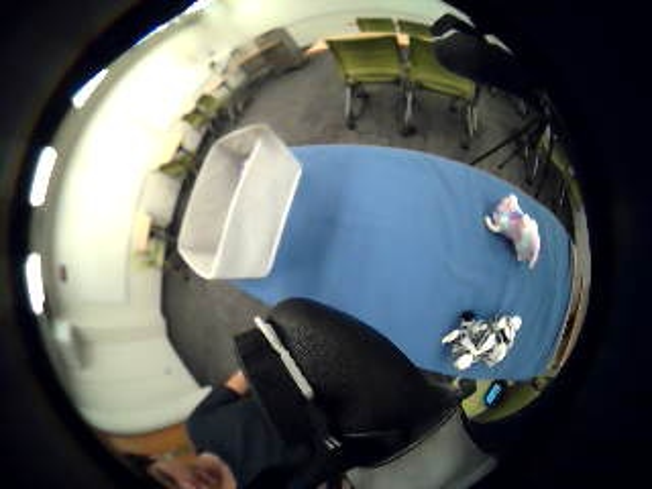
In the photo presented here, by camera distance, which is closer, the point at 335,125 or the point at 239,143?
the point at 239,143

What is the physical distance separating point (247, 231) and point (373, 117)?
145.6cm

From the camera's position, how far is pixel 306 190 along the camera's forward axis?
0.39 meters

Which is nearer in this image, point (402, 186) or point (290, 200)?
point (402, 186)

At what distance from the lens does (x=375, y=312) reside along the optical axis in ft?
0.88

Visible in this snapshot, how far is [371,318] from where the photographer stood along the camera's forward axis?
27.0 cm

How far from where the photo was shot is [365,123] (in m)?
1.06

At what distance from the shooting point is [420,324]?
221 millimetres

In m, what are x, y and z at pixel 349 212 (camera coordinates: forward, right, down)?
(0.329, 0.129, -0.046)

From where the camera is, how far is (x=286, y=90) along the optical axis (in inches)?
64.87

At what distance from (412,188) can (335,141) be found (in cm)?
112.8

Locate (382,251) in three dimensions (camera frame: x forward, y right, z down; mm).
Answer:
(285, 182, 35)

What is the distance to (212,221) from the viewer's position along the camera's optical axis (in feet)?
1.48

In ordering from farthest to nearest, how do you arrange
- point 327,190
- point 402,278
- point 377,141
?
point 377,141 → point 327,190 → point 402,278

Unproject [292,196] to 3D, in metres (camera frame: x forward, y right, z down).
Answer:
(0.400, 0.006, -0.097)

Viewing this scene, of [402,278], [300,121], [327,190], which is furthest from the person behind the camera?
[300,121]

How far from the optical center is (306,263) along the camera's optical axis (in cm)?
35.7

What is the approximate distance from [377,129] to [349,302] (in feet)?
4.39

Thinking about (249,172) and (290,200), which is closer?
(249,172)

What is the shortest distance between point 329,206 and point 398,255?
182 mm

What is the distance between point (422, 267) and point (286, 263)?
0.30 m

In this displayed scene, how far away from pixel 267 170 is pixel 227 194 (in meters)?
0.21

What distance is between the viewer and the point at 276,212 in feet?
1.21
